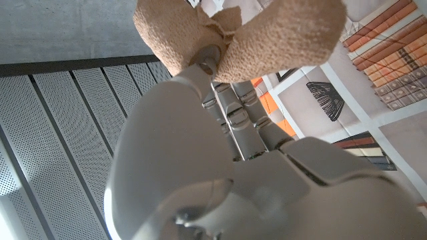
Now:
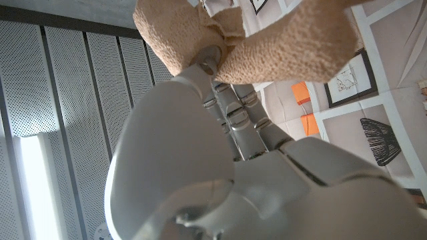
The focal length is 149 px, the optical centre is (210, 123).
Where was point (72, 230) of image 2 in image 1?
out of view
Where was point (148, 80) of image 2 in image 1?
[115, 106]
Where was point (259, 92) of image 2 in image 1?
hidden
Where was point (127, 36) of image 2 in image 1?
[82, 67]
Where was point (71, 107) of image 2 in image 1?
[31, 157]
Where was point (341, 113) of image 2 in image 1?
[290, 83]
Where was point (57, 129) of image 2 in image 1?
[19, 186]
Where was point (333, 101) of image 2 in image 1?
[281, 74]
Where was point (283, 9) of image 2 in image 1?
[217, 3]
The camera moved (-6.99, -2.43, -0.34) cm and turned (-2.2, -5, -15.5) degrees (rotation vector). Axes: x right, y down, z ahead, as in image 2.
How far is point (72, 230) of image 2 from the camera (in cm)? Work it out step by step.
In image 1: out of view, so can't triangulate
Depth by eye ≈ 81.8 cm
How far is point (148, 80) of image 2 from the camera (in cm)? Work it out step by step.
In image 1: (115, 106)
Lens distortion: small
Corrected for the turn = (115, 106) rotated by (2.2, 5, 15.5) degrees = (140, 79)
Disparity in x = 140 - 148 = -8 px, too small to triangulate
Depth by eye ≈ 123.8 cm
